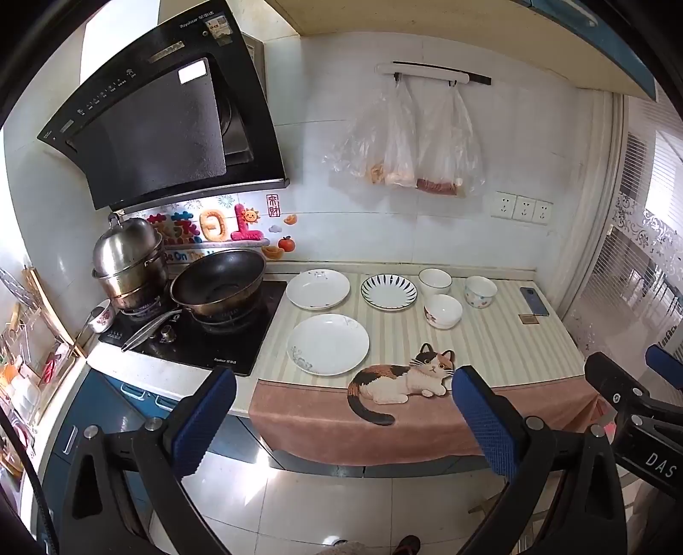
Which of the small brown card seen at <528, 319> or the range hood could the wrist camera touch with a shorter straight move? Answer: the range hood
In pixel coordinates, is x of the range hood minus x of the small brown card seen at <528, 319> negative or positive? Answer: negative
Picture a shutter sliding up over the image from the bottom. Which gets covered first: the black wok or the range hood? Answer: the black wok
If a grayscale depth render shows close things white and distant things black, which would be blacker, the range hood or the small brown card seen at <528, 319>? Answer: the small brown card
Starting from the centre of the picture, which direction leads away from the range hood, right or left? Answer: right
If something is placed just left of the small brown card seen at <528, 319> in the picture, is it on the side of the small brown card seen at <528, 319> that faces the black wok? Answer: yes
